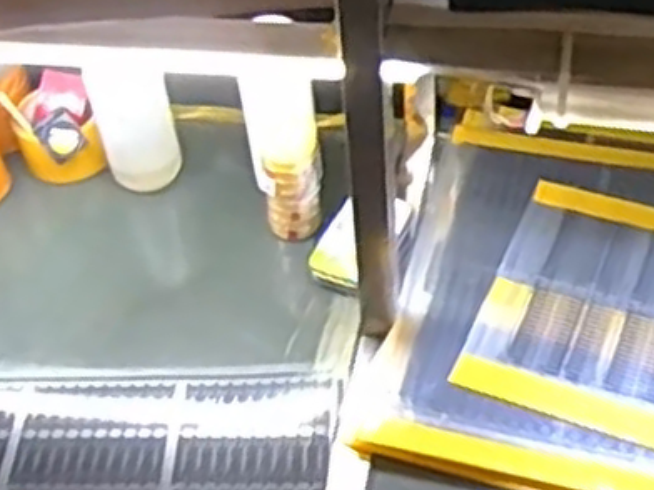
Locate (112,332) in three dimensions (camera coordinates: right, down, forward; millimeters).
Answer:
(-193, 78, 948)

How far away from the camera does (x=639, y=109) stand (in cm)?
68.5

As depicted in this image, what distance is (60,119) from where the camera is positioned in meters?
0.999

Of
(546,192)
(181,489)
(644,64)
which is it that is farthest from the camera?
(546,192)

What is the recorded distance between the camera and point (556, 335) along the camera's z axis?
34.88 inches

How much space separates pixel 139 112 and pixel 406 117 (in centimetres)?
26.8

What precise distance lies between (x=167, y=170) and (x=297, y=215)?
157 mm

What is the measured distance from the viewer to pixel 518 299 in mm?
914

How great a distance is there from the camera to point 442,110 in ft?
3.490

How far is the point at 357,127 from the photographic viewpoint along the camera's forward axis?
0.738 meters

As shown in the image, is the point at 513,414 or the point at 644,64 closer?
the point at 644,64

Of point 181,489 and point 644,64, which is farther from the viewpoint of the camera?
point 181,489

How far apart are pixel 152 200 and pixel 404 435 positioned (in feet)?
1.285

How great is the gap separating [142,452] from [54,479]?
0.069 m

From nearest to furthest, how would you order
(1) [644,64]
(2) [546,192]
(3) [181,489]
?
(1) [644,64] < (3) [181,489] < (2) [546,192]

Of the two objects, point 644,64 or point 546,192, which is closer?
point 644,64

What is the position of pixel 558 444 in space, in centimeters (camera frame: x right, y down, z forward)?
(17.6, 15.2, 81.3)

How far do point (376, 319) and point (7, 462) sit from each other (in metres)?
0.317

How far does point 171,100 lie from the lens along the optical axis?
3.371ft

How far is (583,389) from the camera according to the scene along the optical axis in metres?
0.843

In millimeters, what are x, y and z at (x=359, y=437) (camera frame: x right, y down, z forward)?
(25, 149, 823)

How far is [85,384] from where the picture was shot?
874mm

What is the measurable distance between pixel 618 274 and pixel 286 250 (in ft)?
0.983
